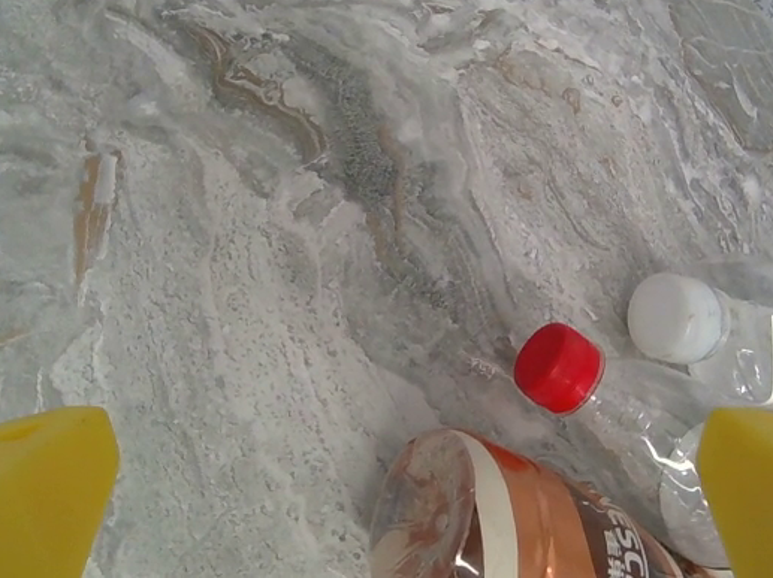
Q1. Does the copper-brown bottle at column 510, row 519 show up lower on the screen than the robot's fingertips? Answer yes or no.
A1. Yes.

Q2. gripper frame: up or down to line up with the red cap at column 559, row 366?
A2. down

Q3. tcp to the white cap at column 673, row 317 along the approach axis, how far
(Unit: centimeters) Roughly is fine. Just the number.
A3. 15

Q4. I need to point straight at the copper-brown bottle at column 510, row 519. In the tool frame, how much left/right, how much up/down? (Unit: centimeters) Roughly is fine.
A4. right 3 / down 8

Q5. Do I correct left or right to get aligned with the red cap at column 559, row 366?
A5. right

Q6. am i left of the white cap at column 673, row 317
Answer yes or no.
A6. Yes.

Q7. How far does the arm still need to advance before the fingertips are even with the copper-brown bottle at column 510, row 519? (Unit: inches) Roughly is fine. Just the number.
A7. 2

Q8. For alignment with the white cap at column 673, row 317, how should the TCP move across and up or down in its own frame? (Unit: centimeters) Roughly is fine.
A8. right 12 / down 8

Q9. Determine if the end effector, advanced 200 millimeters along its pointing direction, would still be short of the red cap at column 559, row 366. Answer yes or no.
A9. No.

